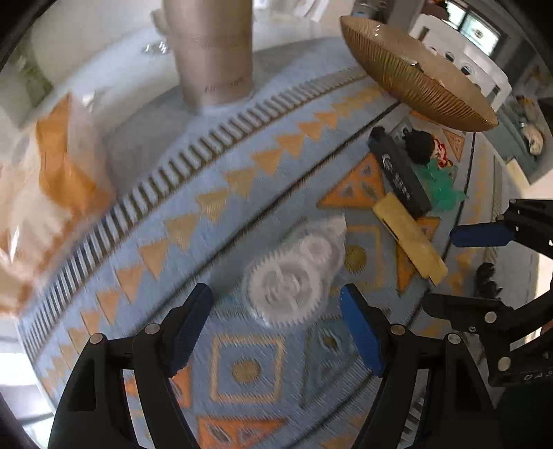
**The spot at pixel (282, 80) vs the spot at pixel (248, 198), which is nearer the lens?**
The spot at pixel (248, 198).

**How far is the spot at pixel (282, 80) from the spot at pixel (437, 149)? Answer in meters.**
About 0.176 meters.

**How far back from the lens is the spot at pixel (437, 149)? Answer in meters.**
About 0.144 meters.

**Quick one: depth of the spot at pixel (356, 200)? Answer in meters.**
About 0.147 meters.

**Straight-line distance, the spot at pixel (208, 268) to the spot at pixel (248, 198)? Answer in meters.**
About 0.053 meters.

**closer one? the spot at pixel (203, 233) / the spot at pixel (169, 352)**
The spot at pixel (169, 352).

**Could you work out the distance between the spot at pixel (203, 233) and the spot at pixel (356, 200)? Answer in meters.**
About 0.109 meters.

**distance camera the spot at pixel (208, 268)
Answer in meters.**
About 0.124 meters.

